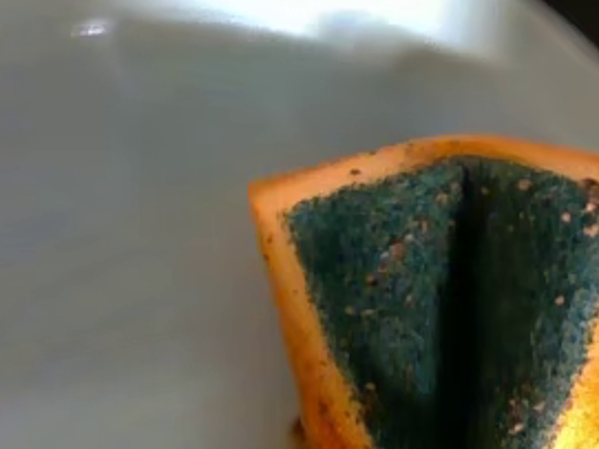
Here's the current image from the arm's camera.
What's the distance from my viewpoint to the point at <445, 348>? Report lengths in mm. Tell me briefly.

Measured from the camera, the point at <445, 348> is 80 mm away.

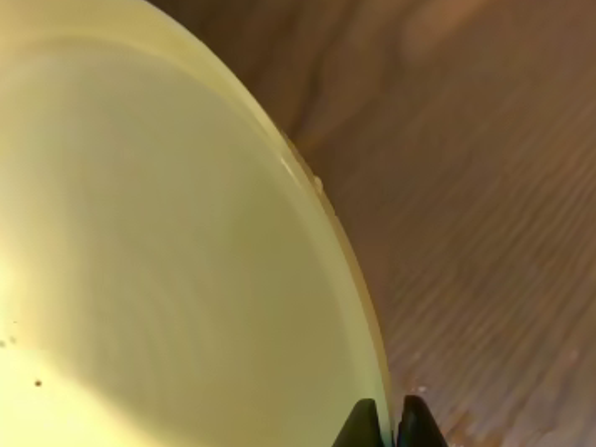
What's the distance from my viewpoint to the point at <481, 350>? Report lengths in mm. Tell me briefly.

Measured from the camera, the point at <481, 350> is 210 mm away.

